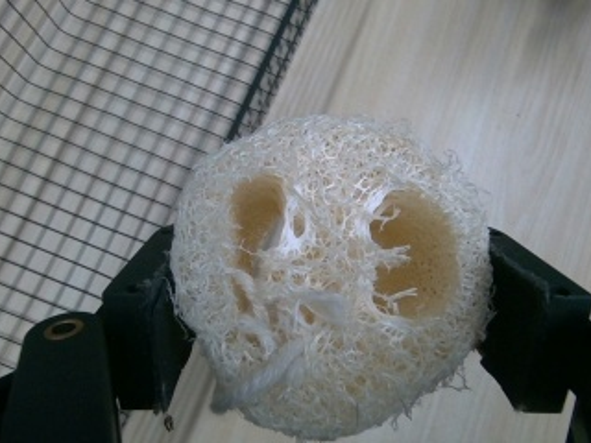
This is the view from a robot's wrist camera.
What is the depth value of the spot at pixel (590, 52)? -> 286 mm.
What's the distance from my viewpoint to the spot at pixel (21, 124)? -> 243 mm.
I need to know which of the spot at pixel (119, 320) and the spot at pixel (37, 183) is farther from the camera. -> The spot at pixel (37, 183).
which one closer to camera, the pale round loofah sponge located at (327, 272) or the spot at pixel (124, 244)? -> The pale round loofah sponge located at (327, 272).
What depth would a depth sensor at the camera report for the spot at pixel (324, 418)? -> 71 mm.
